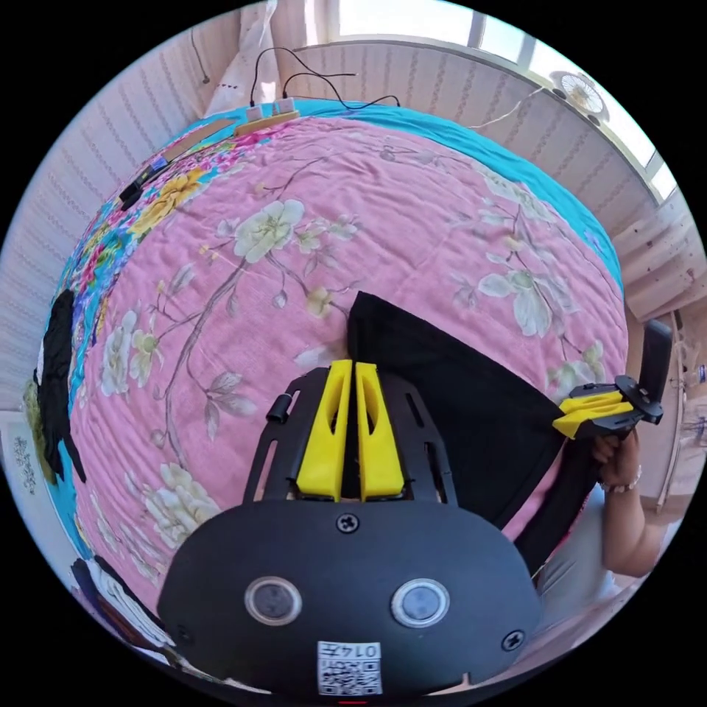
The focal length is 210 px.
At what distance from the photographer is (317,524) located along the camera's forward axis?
45 millimetres

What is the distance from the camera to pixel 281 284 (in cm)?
17.6

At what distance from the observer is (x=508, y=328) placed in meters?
0.17

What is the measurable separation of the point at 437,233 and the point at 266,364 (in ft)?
0.71

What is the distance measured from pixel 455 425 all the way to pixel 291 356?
147 millimetres

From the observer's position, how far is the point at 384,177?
209mm

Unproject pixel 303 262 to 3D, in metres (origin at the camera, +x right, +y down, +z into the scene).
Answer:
(-0.050, -0.093, 0.180)

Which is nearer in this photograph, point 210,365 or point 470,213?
point 210,365

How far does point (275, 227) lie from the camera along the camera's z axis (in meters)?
0.19

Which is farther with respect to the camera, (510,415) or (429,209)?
(429,209)

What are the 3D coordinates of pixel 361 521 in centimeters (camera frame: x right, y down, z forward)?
(0.1, 4.3, 4.6)

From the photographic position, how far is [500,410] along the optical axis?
0.16m

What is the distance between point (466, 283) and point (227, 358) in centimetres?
23.3

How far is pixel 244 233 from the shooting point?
18.9 centimetres

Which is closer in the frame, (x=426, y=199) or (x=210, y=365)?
(x=210, y=365)

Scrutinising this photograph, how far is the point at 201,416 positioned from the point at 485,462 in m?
0.26

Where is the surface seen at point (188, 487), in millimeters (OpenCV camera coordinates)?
(-168, 126, 142)

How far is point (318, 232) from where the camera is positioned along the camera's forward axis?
0.616ft

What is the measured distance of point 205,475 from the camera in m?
0.14

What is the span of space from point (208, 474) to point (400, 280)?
0.25m

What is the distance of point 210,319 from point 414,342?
192 mm
